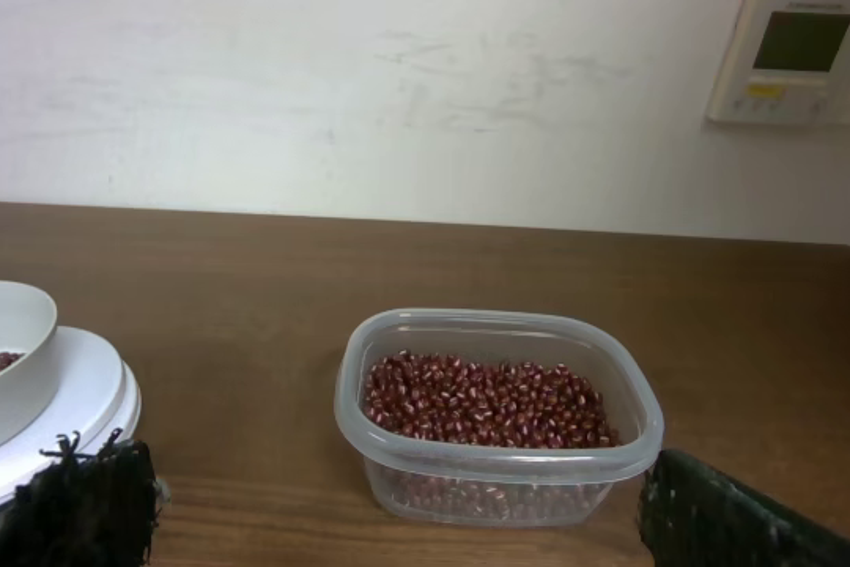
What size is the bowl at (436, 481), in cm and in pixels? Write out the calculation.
Real span ≈ 15.4 cm
Edge pixels: (336, 410), (663, 427)
Apparent span = √((663 − 336)² + (427 − 410)²) = 327 px
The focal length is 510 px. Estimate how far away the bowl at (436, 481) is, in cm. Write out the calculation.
Depth = focal length × real span ÷ apparent span = 510 × 15.4 ÷ 327 = 24.0 cm
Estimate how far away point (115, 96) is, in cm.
55.7
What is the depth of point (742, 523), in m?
0.069
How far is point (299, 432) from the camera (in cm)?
32.4
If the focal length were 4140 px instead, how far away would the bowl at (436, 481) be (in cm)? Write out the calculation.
Depth = focal length × real span ÷ apparent span = 4140 × 15.4 ÷ 327 = 195.0 cm
